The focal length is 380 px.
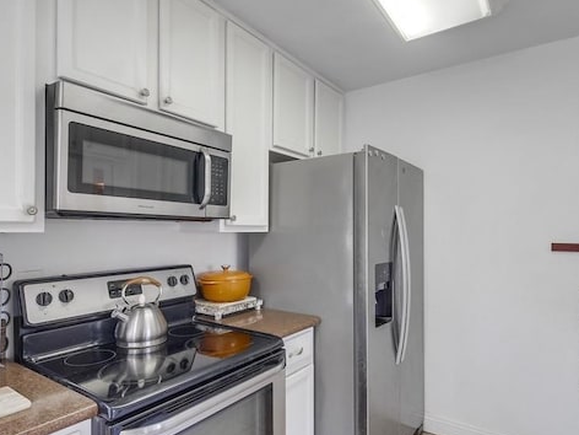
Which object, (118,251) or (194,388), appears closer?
(194,388)

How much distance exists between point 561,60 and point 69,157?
8.32 ft

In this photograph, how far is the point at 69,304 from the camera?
1.41 metres

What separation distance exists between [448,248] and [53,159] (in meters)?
2.24

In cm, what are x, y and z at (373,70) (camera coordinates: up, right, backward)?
(96, 55, -255)

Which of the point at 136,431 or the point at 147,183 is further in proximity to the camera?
the point at 147,183

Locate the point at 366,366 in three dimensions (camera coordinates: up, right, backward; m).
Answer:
(-0.71, 0.37, -1.79)

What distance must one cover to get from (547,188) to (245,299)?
182 cm

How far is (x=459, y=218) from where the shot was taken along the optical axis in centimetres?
246

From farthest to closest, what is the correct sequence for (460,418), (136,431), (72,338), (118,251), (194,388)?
1. (460,418)
2. (118,251)
3. (72,338)
4. (194,388)
5. (136,431)

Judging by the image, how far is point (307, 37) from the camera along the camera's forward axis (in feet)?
6.96

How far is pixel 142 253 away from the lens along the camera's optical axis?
5.83ft

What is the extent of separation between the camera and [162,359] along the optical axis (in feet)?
4.38

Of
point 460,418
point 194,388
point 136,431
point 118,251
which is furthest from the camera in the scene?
point 460,418

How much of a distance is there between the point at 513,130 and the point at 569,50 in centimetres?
49

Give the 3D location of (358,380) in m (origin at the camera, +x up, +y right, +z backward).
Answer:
(-0.79, 0.33, -1.81)

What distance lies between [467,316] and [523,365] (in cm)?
39

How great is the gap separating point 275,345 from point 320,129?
1.55 metres

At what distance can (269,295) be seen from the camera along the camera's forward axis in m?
2.12

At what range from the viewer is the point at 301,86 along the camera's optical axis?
240cm

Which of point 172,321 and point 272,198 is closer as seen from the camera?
point 172,321

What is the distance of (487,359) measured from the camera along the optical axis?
2.33 meters

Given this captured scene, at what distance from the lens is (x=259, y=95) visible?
2026 millimetres
